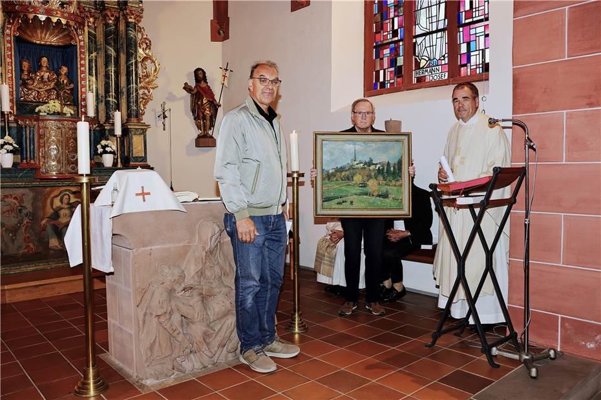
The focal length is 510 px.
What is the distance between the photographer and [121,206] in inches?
129

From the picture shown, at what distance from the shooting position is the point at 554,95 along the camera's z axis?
12.3 feet

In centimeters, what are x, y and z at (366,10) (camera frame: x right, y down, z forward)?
(87, -251, 681)

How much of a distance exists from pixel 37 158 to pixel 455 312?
5.32 m

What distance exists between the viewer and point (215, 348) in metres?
3.54

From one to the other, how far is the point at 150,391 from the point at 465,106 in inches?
124

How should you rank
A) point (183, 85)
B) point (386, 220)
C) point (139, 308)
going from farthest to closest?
1. point (183, 85)
2. point (386, 220)
3. point (139, 308)

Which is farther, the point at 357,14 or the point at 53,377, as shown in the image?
the point at 357,14

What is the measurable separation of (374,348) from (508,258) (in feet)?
4.48

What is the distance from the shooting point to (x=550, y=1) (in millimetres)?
3711

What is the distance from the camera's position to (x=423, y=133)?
5.64m

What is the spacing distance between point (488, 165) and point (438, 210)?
2.27 feet

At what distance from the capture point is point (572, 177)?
369cm

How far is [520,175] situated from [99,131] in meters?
6.05

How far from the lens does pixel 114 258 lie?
351cm

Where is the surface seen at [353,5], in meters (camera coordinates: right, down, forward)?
(0.70, -2.57, 6.79)

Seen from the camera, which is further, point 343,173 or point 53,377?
point 343,173

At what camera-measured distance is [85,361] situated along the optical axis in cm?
339

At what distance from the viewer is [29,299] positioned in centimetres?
552

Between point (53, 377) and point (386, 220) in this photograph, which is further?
point (386, 220)

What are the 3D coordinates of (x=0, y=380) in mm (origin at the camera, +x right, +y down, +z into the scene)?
(-1967, 1186, 3375)

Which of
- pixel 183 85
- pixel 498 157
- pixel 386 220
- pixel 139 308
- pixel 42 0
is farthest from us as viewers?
pixel 183 85

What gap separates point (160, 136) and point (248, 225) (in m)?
5.55
